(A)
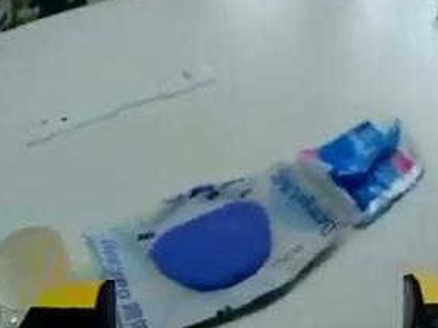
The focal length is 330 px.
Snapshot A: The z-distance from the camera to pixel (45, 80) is 21 in.
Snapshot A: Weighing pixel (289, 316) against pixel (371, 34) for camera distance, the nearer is pixel (289, 316).
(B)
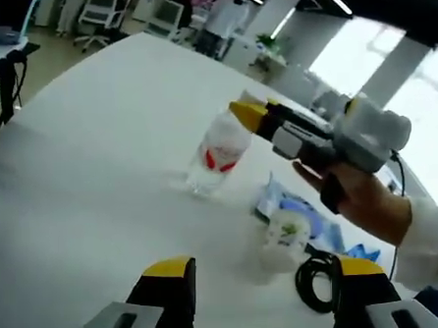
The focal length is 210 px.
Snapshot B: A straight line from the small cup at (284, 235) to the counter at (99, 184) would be 11 in long.
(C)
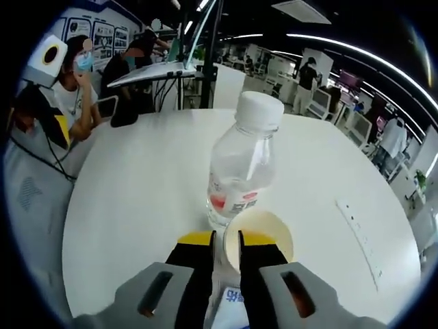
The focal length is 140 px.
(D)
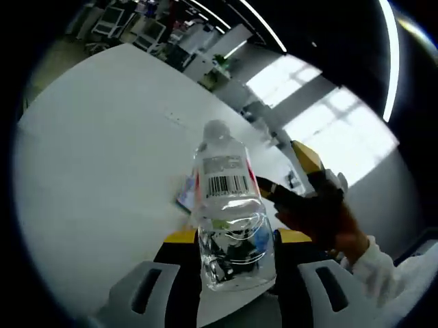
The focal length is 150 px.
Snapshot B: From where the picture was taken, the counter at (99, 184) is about 10 in away.
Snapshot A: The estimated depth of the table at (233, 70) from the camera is 20 in.
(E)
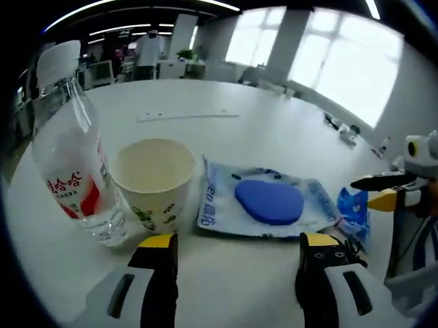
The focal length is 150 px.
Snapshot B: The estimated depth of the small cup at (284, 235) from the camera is 11 in.
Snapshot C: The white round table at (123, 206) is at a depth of 7 in.
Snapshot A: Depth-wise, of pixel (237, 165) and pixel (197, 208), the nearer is pixel (197, 208).
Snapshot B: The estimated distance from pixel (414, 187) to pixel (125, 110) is 104 in.
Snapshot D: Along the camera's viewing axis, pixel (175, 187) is 13 in out.
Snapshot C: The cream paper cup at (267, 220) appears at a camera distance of 5 in.
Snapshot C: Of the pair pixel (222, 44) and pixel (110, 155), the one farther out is pixel (222, 44).
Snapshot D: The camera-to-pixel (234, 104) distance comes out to 84 in.
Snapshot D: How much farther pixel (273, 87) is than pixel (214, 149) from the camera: 123 in.
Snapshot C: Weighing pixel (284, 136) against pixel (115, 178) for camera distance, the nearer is pixel (115, 178).
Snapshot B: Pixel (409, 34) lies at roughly 67 in from the camera.
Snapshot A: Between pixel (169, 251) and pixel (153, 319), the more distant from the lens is pixel (169, 251).
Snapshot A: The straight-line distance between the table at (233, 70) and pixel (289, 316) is 15 in.
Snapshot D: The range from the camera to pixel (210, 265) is 3 in.
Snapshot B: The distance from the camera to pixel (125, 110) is 15 in.
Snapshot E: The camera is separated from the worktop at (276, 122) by 19 in.
